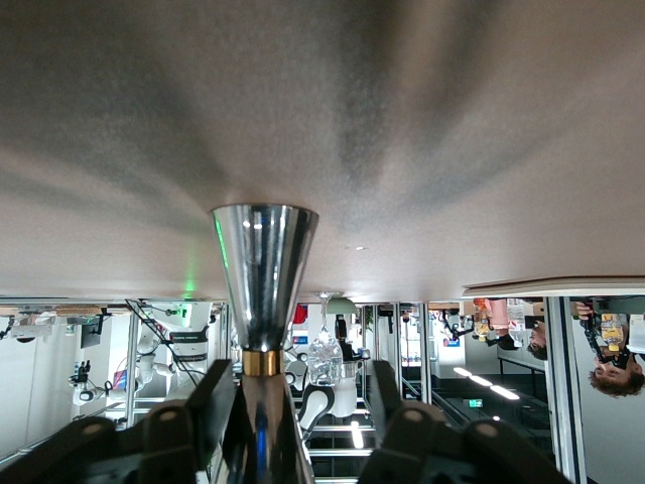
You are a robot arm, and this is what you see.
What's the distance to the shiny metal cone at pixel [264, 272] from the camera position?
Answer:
From the viewpoint of this photo, the shiny metal cone at pixel [264, 272] is 13.1 cm away.
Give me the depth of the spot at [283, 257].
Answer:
In camera coordinates, the spot at [283, 257] has a depth of 13.3 cm.
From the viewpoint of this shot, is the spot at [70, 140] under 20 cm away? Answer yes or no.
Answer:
Yes.
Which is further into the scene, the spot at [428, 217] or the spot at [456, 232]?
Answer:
Measured from the camera, the farther of the spot at [428, 217] and the spot at [456, 232] is the spot at [456, 232].
